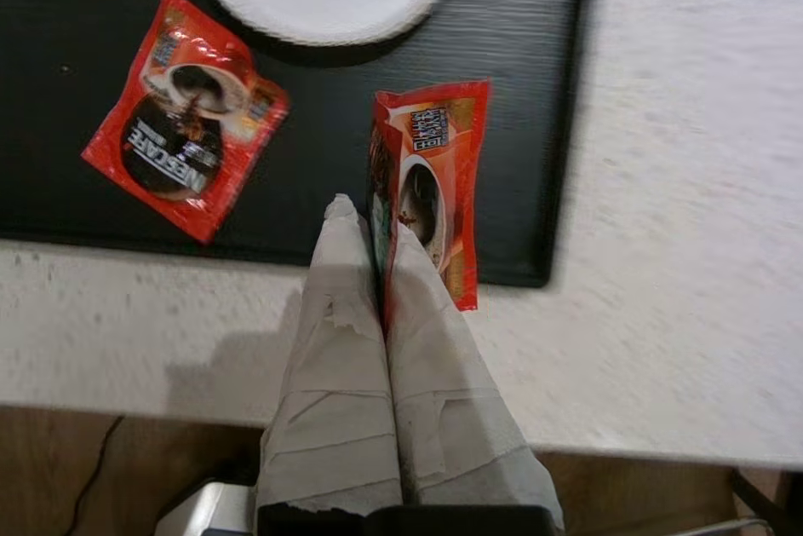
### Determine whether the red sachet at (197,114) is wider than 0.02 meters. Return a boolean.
True

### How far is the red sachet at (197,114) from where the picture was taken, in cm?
21.4 centimeters.

